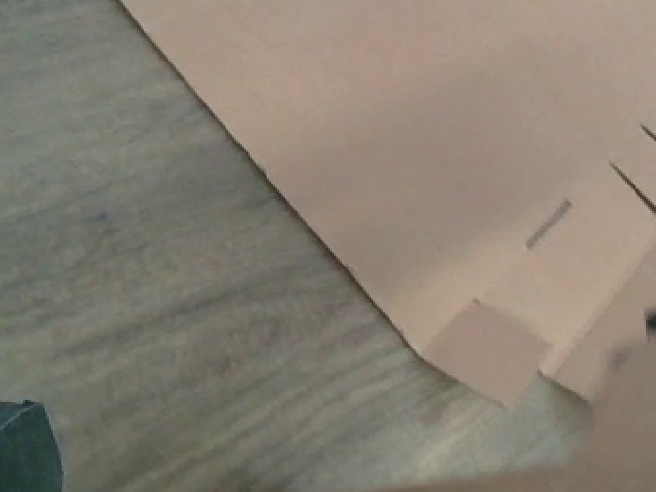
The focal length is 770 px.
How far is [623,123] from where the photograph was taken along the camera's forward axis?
588 millimetres

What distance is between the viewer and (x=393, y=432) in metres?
0.422

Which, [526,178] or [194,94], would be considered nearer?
[194,94]

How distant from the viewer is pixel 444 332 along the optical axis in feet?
1.489

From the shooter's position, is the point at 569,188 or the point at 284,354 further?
the point at 569,188

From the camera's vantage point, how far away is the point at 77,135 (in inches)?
16.61

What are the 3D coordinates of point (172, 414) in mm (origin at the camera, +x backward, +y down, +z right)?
(-385, 80, -73)

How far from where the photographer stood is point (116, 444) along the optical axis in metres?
0.371

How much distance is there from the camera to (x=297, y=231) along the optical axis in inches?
17.67

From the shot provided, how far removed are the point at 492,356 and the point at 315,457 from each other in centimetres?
11.6

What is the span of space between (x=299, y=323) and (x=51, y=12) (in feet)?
0.751

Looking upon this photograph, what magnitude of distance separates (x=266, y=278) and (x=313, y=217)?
0.048m

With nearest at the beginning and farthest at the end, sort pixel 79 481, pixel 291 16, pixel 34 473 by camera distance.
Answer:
pixel 34 473 → pixel 79 481 → pixel 291 16

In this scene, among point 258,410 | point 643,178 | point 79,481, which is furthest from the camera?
point 643,178

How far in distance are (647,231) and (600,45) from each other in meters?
0.171

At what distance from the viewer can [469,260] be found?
0.483 meters

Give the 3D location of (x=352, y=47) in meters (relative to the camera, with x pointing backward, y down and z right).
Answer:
(-0.517, -0.136, 0.017)

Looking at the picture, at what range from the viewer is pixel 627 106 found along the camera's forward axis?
1.964ft

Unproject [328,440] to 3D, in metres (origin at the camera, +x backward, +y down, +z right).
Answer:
(-0.407, 0.099, 0.001)

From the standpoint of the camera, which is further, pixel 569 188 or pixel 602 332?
pixel 569 188

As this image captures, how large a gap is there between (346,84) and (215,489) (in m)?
0.260

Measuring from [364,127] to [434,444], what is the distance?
0.653 ft

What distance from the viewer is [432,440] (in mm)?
428
